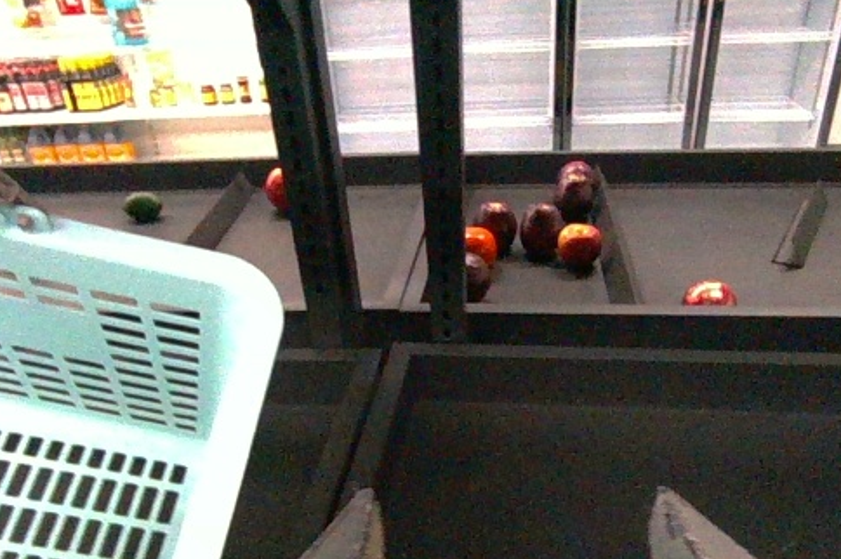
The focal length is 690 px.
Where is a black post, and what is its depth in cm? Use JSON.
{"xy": [438, 138], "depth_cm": 75.6}
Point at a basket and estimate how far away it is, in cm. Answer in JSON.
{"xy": [80, 370], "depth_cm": 41.6}
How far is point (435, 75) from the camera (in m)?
0.724
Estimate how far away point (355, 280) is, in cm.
86.1
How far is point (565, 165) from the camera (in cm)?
134.1
